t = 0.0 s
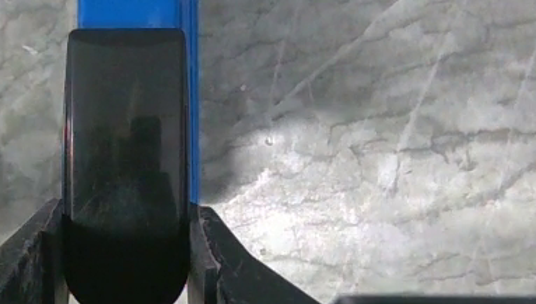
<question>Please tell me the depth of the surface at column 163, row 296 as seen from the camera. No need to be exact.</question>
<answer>Estimated at 13 centimeters.</answer>
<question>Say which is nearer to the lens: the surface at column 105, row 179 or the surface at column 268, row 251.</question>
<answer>The surface at column 105, row 179 is the nearer one.</answer>
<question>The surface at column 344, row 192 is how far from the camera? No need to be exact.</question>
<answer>The surface at column 344, row 192 sits about 19 centimeters away.</answer>
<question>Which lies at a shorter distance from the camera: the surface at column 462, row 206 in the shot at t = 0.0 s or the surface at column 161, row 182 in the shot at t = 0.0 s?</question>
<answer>It's the surface at column 161, row 182 in the shot at t = 0.0 s.</answer>
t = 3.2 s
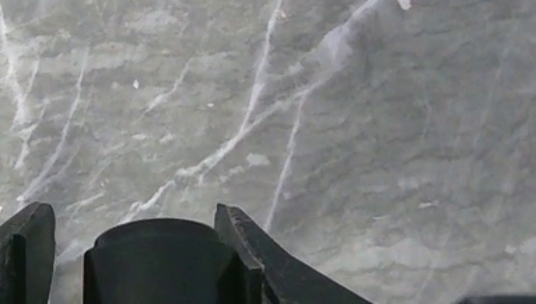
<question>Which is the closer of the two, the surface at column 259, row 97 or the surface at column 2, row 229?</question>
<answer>I'd say the surface at column 2, row 229.</answer>
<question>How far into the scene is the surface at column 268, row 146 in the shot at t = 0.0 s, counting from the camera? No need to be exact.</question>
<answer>That's 20 centimeters.</answer>
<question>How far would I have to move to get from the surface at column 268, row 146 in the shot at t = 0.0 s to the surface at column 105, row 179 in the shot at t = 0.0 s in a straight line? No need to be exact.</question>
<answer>My estimate is 8 centimeters.</answer>
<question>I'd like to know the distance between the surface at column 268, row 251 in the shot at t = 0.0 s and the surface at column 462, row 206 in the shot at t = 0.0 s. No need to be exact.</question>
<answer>Just about 6 centimeters.</answer>
